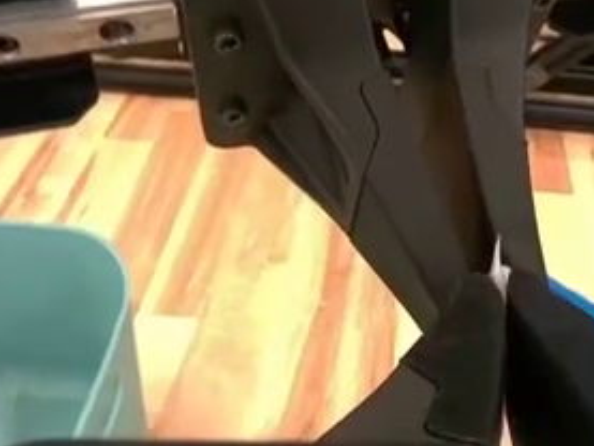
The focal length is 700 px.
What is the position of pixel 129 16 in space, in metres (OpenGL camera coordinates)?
(-0.032, 0.040, -0.140)

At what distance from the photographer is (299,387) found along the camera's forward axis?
43.1 cm

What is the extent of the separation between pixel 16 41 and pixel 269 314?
34.2cm

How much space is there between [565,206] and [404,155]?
0.435 m

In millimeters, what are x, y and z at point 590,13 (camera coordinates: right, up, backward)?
(81, 58, -178)

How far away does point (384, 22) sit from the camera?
159 mm

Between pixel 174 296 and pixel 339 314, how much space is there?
0.363ft

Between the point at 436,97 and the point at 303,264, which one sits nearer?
the point at 436,97

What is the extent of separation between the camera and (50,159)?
1.926 ft

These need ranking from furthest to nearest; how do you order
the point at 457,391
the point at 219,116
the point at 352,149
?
the point at 219,116 → the point at 352,149 → the point at 457,391

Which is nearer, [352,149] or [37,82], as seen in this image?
[352,149]

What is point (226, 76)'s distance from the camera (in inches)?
5.52

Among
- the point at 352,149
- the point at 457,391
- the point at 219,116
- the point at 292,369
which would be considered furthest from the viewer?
the point at 292,369

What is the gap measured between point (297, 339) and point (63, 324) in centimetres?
13.6

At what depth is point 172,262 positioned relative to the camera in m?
0.506

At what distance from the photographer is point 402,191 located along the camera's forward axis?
0.119 metres

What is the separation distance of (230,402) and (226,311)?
2.58 inches

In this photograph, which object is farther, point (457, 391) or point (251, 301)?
point (251, 301)

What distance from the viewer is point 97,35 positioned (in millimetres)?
142

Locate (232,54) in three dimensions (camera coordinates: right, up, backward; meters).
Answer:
(-0.012, 0.032, -0.134)

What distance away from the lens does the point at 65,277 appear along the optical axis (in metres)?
0.380

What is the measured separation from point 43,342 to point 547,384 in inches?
15.23

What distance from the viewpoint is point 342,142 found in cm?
12.2
